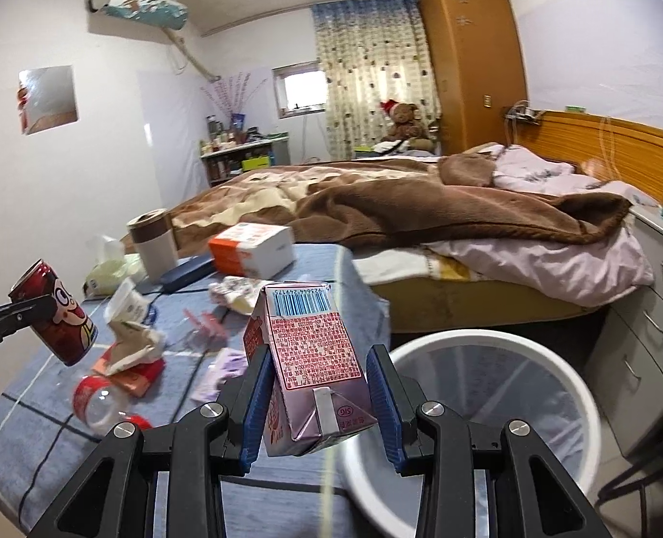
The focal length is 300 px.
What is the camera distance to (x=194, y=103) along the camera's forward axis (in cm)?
221.2

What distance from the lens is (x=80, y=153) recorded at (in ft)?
3.71

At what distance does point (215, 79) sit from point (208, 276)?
2834mm

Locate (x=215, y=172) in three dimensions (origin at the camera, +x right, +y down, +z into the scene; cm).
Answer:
(-106.3, -90.4, 251.1)

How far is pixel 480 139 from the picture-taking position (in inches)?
67.80

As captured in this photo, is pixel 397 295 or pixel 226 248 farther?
pixel 397 295

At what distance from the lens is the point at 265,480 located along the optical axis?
0.18 meters

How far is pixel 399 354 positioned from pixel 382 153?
227.4 centimetres

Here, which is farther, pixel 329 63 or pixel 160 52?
pixel 329 63

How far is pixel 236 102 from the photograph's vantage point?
2499 mm

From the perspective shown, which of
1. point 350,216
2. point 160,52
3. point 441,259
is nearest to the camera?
point 441,259

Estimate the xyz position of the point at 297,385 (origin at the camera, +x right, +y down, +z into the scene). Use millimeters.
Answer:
(-12, 41, 100)

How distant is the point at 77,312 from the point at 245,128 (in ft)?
9.56

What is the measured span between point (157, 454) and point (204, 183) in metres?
2.77

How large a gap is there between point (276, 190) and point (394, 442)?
1.02 metres

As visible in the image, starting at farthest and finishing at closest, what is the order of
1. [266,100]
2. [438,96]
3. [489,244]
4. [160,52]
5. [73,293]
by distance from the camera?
[266,100] → [438,96] → [160,52] → [73,293] → [489,244]

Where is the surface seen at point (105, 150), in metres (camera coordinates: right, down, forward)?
(-1.358, -0.747, 1.320)

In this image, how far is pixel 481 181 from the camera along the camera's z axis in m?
0.87

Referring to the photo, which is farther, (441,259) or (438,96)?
(438,96)

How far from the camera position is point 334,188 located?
845 millimetres

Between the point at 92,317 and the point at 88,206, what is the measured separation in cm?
129.7

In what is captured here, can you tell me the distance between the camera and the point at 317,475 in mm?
187

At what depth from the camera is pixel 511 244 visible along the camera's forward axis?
606mm
